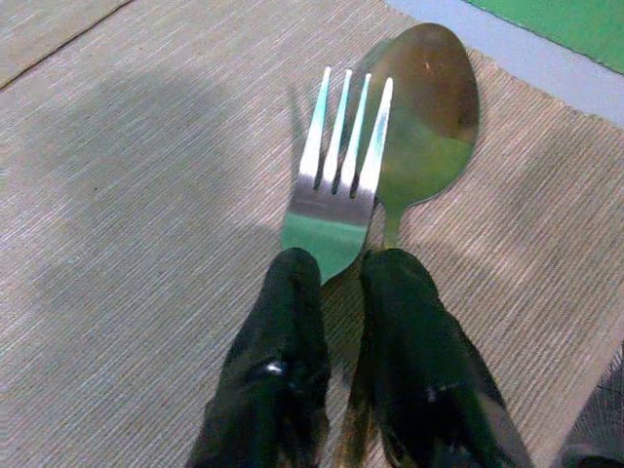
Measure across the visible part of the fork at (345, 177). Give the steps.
Real size ≈ 2.4 cm
Edge pixels: (299, 165), (376, 186)
Size in the image = √((376 - 299)² + (186 - 165)²) = 80 px
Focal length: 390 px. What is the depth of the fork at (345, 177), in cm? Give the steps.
Depth = focal length · real size / size in the image = 390 · 2.4 / 80 = 11.7 cm
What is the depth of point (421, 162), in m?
0.119
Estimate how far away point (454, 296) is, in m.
0.107
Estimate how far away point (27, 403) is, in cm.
10.3
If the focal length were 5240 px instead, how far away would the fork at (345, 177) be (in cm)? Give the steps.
Depth = focal length · real size / size in the image = 5240 · 2.4 / 80 = 157.2 cm
